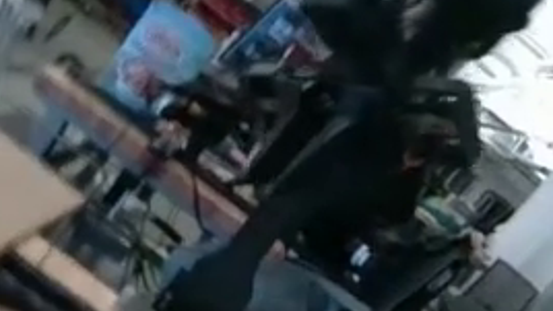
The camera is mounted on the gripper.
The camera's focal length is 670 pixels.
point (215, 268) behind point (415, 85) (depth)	30.6 cm
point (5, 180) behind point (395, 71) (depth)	16.8 cm
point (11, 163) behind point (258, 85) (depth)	14.5 cm
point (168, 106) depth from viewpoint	180.6 cm
